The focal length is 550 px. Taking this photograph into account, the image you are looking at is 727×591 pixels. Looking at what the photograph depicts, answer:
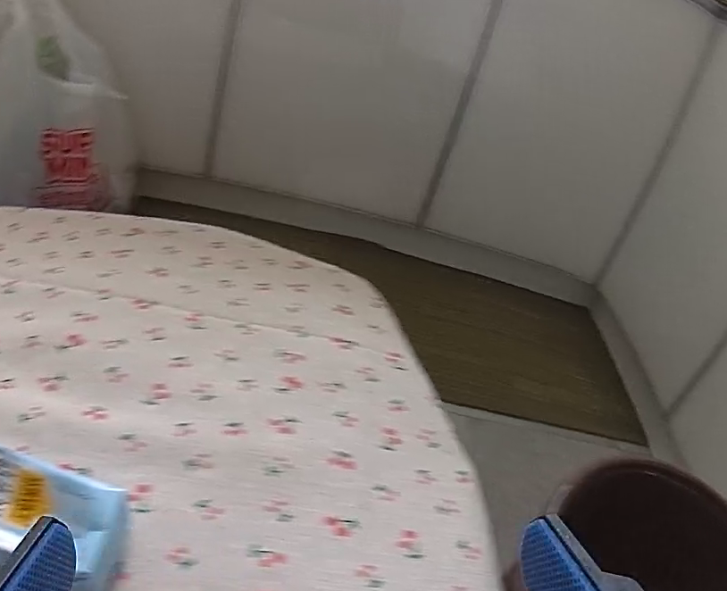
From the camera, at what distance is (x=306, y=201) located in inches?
40.23

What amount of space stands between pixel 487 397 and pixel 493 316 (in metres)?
0.233

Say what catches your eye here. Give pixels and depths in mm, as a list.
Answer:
- bin (657,556): 382 mm

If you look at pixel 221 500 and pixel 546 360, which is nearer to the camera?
pixel 221 500

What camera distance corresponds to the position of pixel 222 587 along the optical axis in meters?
0.236

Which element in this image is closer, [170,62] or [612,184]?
[170,62]

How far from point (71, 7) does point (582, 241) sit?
1.050 metres

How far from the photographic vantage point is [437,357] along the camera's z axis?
0.874m

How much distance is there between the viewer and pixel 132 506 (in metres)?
0.257

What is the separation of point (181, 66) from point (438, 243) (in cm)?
57.8

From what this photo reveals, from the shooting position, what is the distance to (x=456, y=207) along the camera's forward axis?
1.021 metres

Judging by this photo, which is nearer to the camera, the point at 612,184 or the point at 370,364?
the point at 370,364

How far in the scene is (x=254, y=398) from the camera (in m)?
0.346

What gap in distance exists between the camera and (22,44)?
0.630 metres

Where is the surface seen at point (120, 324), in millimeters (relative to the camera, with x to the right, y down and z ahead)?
(-172, 18, 364)

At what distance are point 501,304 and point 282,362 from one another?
75.7cm

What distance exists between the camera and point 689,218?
2.734 ft

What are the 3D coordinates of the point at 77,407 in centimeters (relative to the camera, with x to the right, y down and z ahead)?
(-17.3, 6.5, 29.7)
